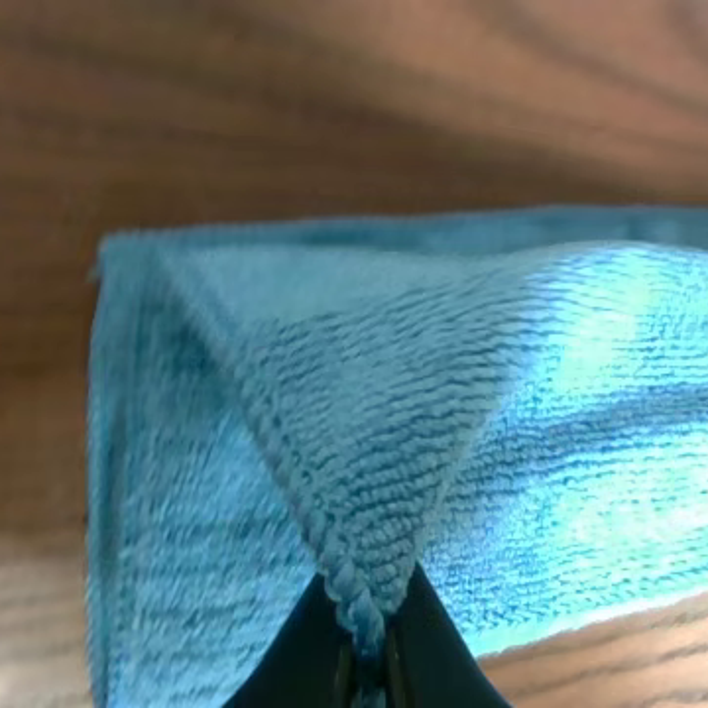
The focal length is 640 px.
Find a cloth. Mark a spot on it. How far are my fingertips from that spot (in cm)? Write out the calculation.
Where the fingertips would meet: pixel (358, 581), depth ≈ 9.5 cm
Cloth: pixel (567, 406), depth ≈ 15.9 cm
Forward = object depth - fingertip depth = 15.9 - 9.5 = 6.4 cm
Right of the fingertips ≈ 5.1 cm
Down from the fingertips ≈ -2.1 cm
Total distance = √(forward² + right² + down²) = √(6.4² + 5.1² + (-2.1)²) = 8.4 cm
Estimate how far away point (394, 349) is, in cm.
12.0
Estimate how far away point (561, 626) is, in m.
0.180
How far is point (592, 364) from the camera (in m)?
0.158
